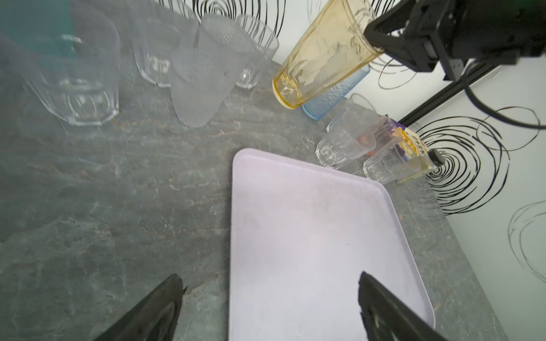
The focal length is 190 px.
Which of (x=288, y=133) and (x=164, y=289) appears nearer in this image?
(x=164, y=289)

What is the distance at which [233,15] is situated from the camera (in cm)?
45.6

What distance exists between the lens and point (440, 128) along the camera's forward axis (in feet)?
2.260

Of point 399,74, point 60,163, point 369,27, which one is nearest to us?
point 60,163

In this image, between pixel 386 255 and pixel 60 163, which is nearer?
pixel 60 163

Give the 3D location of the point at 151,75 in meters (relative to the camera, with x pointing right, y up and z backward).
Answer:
(-0.183, 0.140, -0.293)

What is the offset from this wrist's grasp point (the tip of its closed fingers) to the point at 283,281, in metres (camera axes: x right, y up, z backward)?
(0.017, -0.081, -0.156)

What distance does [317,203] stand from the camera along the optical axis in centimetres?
34.3

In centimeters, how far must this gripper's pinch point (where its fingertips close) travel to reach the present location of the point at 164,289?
4.6

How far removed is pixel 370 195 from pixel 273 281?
1.006 ft

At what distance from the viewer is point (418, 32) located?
0.169 metres

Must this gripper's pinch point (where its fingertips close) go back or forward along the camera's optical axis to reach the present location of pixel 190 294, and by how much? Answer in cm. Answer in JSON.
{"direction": "forward", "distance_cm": 10.6}

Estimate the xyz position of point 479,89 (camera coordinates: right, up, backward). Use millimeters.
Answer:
(674, 256, -619)

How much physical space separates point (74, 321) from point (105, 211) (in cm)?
8.8

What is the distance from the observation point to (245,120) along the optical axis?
353mm

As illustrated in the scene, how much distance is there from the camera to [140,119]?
259 millimetres

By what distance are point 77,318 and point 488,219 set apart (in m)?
0.877

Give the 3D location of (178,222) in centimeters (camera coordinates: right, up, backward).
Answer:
(-10.9, -5.4, -22.4)

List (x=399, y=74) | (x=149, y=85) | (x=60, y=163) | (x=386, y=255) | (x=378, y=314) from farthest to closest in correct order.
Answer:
(x=399, y=74), (x=386, y=255), (x=149, y=85), (x=60, y=163), (x=378, y=314)

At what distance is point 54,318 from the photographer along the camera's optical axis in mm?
151

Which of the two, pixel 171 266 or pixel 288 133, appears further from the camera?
pixel 288 133

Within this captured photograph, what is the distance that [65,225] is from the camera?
178 millimetres

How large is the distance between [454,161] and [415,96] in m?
0.247

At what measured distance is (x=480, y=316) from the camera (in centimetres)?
43.4

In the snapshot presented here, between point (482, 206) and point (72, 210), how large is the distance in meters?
0.902

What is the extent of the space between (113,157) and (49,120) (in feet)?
0.233

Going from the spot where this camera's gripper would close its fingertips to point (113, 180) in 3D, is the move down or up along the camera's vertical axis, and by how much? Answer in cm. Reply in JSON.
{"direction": "up", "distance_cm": 4.4}
